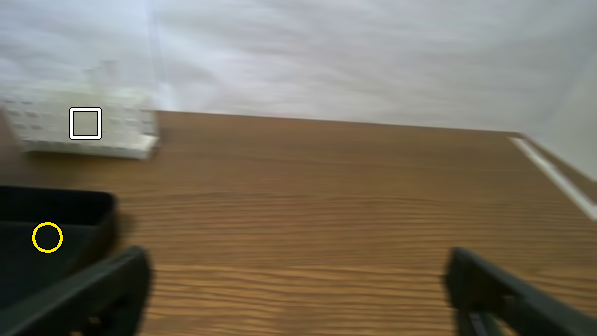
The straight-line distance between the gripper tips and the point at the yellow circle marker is 13.5in.
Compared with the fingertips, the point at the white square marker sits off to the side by 11.8in to the left.
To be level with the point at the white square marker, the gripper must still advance 12.7in.
